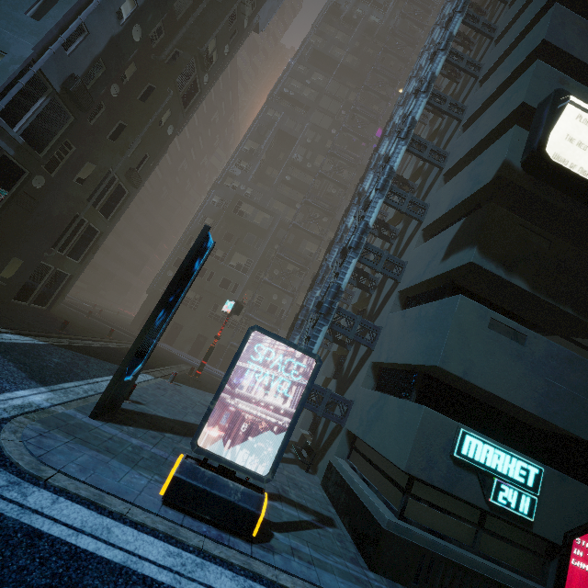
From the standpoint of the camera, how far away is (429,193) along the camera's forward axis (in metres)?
13.7

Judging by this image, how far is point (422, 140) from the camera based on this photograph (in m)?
13.6

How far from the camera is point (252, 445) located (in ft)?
34.9

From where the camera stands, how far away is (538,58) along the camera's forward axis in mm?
10578

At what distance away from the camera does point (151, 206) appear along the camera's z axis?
2030 inches

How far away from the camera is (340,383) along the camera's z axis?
13.0 metres

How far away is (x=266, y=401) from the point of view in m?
16.0

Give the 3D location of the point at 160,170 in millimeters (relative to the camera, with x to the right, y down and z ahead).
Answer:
(-21782, -20136, 47906)

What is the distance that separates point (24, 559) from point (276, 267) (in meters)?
33.1

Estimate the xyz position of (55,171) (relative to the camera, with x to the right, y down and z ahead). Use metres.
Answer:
(-11.99, -6.17, 14.79)

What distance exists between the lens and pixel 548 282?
26.7 feet

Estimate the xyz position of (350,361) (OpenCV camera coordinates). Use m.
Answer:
(2.51, 3.01, 13.09)

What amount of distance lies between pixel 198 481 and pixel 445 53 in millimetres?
20317

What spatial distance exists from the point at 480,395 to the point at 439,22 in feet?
97.9

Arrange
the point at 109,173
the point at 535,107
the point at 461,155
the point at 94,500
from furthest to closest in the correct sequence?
the point at 109,173 → the point at 461,155 → the point at 535,107 → the point at 94,500

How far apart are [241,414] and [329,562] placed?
32.2 ft

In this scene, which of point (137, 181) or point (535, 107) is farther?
point (137, 181)

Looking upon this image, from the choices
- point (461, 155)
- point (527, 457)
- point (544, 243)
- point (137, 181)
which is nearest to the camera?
point (527, 457)

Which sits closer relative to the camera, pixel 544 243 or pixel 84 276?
pixel 544 243

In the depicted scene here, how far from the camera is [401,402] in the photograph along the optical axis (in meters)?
7.82

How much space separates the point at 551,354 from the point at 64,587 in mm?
10329

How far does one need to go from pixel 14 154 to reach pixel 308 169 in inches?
1286
